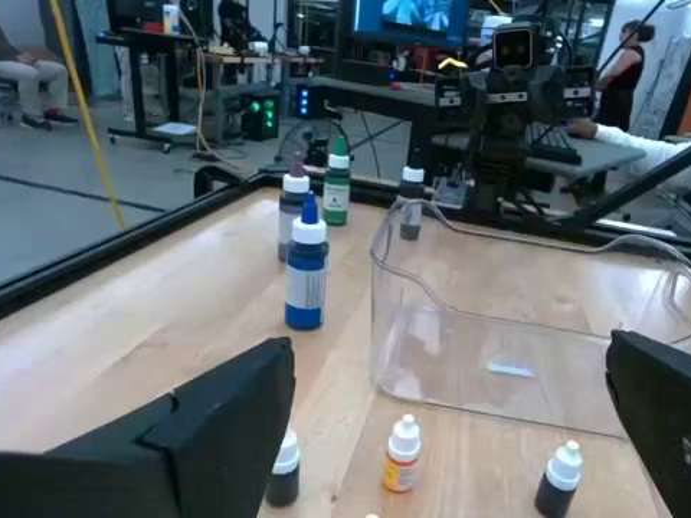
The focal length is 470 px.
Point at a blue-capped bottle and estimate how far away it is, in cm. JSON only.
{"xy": [308, 249], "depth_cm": 37.0}
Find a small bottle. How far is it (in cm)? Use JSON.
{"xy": [405, 445], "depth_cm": 25.7}
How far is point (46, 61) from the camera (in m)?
3.64
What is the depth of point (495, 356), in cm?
36.2
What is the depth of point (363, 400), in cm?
33.3
